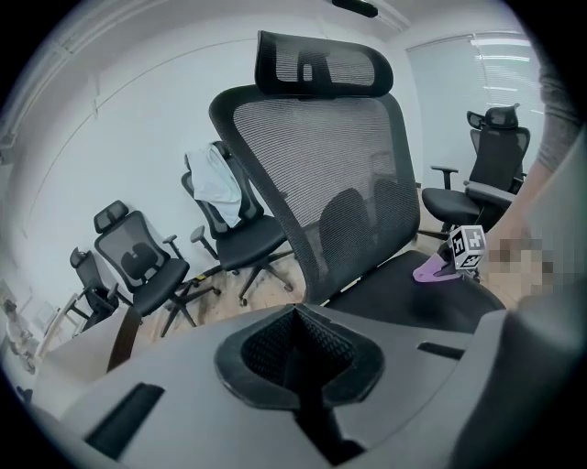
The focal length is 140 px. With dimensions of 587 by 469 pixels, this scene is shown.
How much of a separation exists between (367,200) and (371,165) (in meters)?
0.089

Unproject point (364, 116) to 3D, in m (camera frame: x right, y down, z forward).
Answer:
(0.178, -0.301, 0.262)

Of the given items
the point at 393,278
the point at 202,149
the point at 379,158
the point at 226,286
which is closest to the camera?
the point at 379,158

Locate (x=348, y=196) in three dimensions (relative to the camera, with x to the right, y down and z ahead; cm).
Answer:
(12.0, -8.7, 28.4)

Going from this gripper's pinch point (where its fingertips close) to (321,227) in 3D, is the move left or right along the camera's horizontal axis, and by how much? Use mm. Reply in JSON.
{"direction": "right", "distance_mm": 47}

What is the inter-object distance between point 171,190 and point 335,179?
4.247 feet

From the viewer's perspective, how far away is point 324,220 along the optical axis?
0.274m

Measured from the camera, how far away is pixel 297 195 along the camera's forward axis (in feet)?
0.816

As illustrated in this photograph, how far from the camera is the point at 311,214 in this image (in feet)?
0.860

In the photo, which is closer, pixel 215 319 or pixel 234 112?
pixel 234 112

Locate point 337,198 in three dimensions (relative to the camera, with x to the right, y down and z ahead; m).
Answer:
(0.090, -0.079, 0.276)

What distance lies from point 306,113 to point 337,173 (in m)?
0.145

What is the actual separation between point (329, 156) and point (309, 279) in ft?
0.848

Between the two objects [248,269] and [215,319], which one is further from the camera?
[248,269]

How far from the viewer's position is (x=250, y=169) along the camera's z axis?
21.4 centimetres

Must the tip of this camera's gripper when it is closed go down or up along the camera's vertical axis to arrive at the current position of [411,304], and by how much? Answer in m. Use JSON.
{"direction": "down", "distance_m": 0.139}

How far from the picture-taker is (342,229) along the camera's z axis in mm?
292

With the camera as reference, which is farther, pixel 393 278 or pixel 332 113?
pixel 393 278

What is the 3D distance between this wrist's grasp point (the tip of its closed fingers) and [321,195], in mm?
209

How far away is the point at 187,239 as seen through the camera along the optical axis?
43.89 inches

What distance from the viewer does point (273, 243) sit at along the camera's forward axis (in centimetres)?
79.6

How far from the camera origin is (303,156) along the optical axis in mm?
243

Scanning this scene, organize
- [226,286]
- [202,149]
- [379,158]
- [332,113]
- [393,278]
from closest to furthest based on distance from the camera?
[332,113], [379,158], [393,278], [202,149], [226,286]

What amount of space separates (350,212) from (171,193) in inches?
52.39

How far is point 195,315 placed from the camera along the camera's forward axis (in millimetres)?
963

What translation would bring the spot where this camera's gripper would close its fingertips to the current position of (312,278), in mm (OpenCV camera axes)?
(30, 33, 167)

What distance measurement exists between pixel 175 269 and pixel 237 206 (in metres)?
0.668
